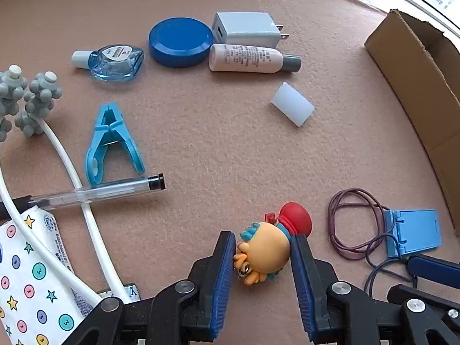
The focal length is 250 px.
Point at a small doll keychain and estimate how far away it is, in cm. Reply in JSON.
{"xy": [264, 249], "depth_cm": 11.2}
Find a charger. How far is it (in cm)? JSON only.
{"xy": [257, 29], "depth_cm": 17.2}
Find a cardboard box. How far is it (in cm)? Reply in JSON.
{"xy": [453, 118], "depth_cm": 18.2}
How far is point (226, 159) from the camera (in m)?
0.150
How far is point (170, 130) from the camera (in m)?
0.145
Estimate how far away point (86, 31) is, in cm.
14.7
